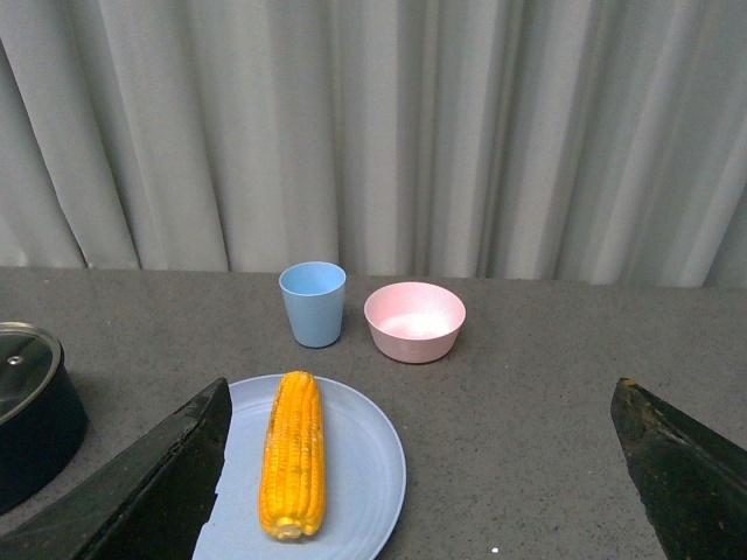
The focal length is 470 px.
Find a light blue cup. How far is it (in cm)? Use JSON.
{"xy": [318, 320], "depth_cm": 53.6}
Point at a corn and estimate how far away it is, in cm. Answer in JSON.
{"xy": [292, 487], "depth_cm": 34.0}
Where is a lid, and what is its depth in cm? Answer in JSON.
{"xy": [29, 350], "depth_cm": 44.1}
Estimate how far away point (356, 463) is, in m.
0.410
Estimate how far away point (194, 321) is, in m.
0.612
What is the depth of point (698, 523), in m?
0.076
